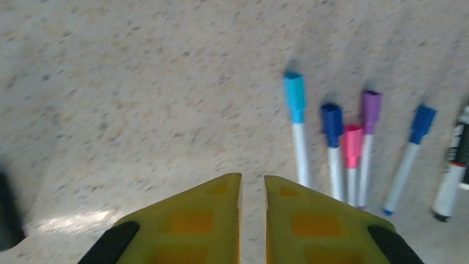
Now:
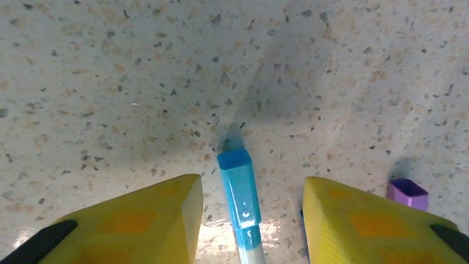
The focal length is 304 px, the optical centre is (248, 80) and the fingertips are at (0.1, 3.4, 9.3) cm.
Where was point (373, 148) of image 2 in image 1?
[353, 73]
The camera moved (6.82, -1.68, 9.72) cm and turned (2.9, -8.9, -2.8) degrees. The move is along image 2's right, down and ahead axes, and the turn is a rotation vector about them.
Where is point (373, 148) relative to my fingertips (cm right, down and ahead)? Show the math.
Match in image 1: (353, 73)
Lens distortion: small
Without the rotation = (353, 73) rotated by (-2.9, 8.9, 2.8) degrees = (409, 95)
Shift in y = 95 − 148 = -53 px
Pixels from centre = 95 − 80 = 15 px
Depth = (focal length × move down − pixels from centre × move ahead) ÷ shift = (304 × (-1.68) − 15 × 9.72) ÷ (-53) = (-510.72 − 145.8) ÷ (-53) = -656.52 ÷ (-53) = 12.4 cm
Right of the camera = (x − centre x) × depth ÷ focal length = (373 − 248) × 12.4 ÷ 304 = 5.1 cm
Down from the camera = (y − centre y) × depth ÷ focal length = (148 − 80) × 12.4 ÷ 304 = 2.8 cm
Offset = (right, down, depth) − fingertips = (5.1, 2.8, 12.4) − (0.1, 3.4, 9.3) = (5.0, -0.6, 3.1) cm
Between the fingers? no
